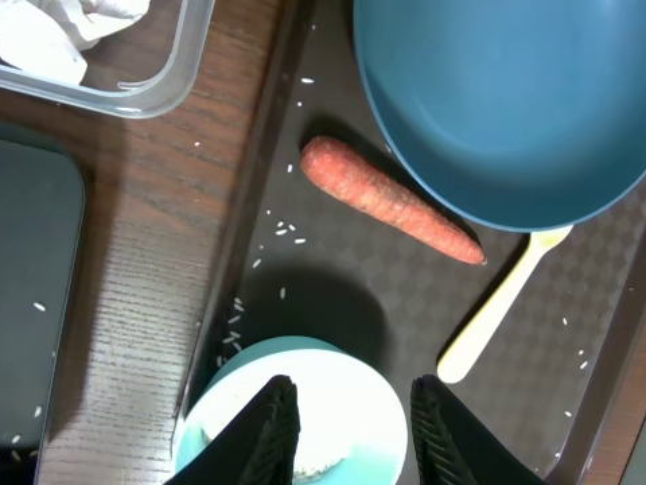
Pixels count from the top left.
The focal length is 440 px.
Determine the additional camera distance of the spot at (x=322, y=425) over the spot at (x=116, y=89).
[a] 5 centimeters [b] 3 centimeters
[a]
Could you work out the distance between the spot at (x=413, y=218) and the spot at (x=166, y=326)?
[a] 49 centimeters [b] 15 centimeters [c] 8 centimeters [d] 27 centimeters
[b]
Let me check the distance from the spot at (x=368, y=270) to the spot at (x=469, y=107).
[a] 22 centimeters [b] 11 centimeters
[b]
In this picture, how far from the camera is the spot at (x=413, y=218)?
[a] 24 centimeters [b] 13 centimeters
[a]
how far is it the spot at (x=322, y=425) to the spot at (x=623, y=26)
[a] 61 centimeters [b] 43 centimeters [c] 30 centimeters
[c]
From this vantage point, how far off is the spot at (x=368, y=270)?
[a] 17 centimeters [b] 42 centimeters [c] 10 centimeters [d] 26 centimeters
[d]
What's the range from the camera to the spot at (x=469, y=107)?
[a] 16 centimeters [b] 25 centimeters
[b]
